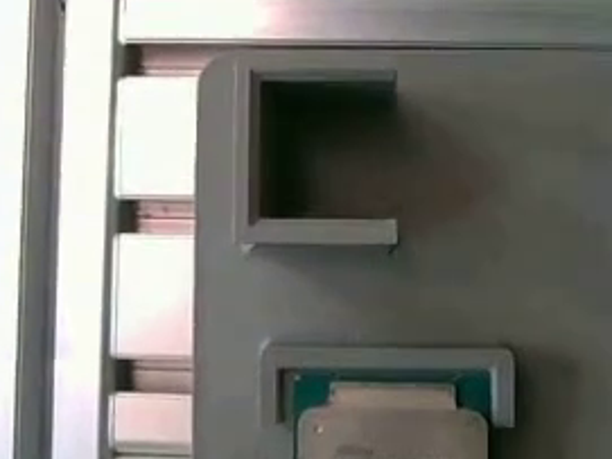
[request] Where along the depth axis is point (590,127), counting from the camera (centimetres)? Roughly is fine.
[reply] 22
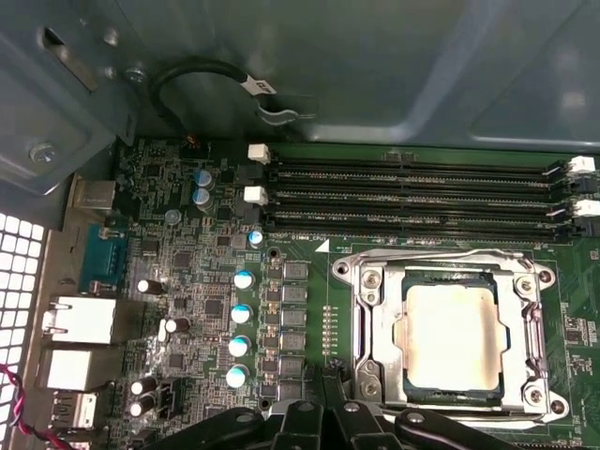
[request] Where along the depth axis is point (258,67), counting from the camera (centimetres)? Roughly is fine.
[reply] 14
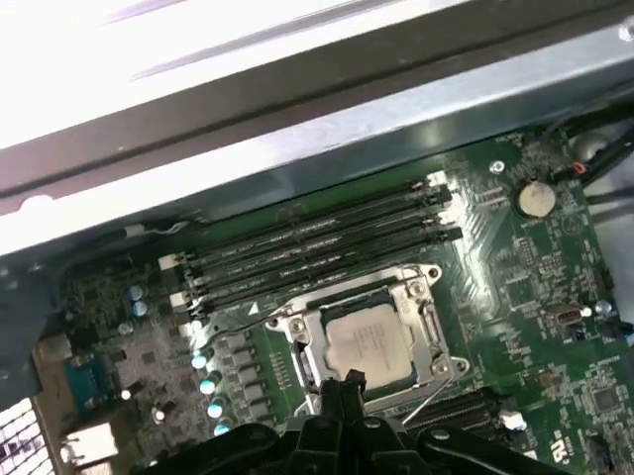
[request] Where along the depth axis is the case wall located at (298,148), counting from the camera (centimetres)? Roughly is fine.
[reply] 7
